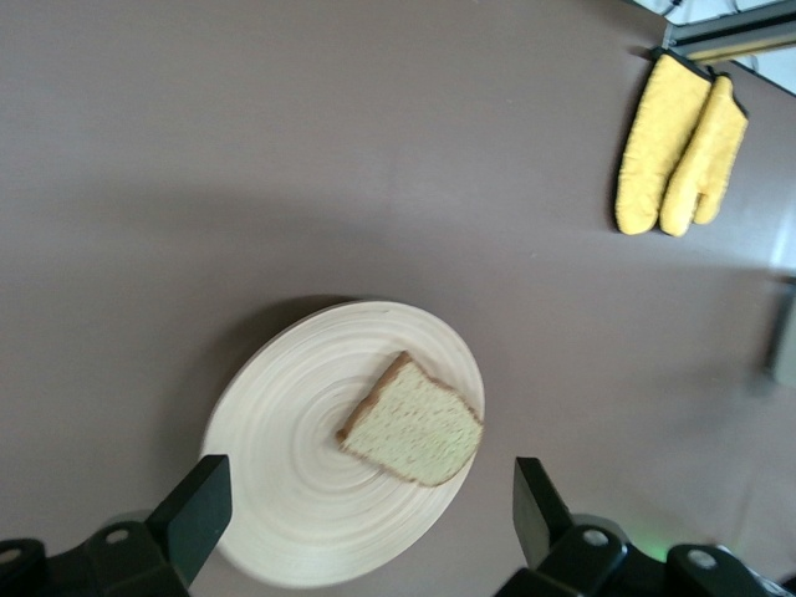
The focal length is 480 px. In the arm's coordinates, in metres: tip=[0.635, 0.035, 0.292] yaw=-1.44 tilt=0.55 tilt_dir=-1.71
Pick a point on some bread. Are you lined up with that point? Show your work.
Bread: at (412, 425)
Where the gripper would land: (214, 311)
Offset right in the image ≈ 0.180 m
Offset up in the image ≈ -0.143 m
Image right, in the arm's axes = (cos(yaw), sin(yaw)) = (cos(-1.44), sin(-1.44)) = (0.130, -0.991)
Image up, in the arm's axes = (-sin(yaw), cos(yaw)) = (0.991, 0.130)
Move = offset right × image right + offset up × image up = 0.180 × (0.130, -0.991) + (-0.143) × (0.991, 0.130) = (-0.118, -0.197) m
Target = tip + move = (0.635, 0.035) + (-0.118, -0.197) = (0.517, -0.162) m
Length of the move = √((-0.118)² + (-0.197)²) = 0.230 m
Lined up (within 0.02 m)? 0.230 ≥ 0.02, so no
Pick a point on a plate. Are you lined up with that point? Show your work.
Plate: at (286, 499)
Where the gripper would land: (214, 311)
Offset right in the image ≈ 0.048 m
Offset up in the image ≈ -0.198 m
Image right, in the arm's axes = (cos(yaw), sin(yaw)) = (cos(-1.44), sin(-1.44)) = (0.130, -0.991)
Image up, in the arm's axes = (-sin(yaw), cos(yaw)) = (0.991, 0.130)
Move = offset right × image right + offset up × image up = 0.048 × (0.130, -0.991) + (-0.198) × (0.991, 0.130) = (-0.190, -0.073) m
Target = tip + move = (0.635, 0.035) + (-0.190, -0.073) = (0.445, -0.038) m
Length of the move = √((-0.190)² + (-0.073)²) = 0.204 m
Lined up (within 0.02 m)? 0.204 ≥ 0.02, so no
